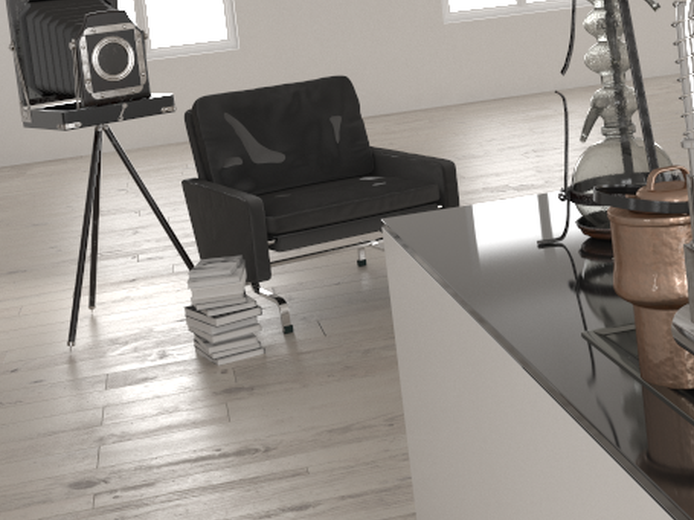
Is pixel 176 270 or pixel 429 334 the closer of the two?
pixel 429 334

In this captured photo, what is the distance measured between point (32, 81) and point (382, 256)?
1.95 meters

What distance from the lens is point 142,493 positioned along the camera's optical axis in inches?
166

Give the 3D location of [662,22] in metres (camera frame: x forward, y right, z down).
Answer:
(13.70, 3.29, -2.46)

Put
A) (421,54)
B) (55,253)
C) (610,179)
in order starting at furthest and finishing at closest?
(421,54), (55,253), (610,179)

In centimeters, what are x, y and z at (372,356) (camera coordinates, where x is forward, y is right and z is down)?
(526, 10, 36)

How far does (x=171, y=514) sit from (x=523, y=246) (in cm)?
173

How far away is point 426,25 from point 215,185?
25.1 ft

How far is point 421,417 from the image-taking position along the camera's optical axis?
301 centimetres

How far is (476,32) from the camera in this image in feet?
44.1

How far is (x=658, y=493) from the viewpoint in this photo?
1.47m

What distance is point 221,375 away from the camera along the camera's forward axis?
5.29 metres

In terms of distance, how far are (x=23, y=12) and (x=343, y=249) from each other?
1777 millimetres

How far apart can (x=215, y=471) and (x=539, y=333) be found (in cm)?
237

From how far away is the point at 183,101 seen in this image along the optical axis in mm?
13153

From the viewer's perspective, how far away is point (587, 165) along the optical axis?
2604 millimetres

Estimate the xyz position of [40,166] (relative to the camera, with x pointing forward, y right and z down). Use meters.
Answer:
(12.62, -2.79, -0.87)

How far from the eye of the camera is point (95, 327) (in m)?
6.32

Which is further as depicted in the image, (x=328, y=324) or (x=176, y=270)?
(x=176, y=270)

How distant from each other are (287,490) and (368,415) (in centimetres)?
60

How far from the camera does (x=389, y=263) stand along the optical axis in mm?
3141

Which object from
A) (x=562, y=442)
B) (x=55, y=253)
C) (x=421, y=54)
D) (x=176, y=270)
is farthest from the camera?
(x=421, y=54)
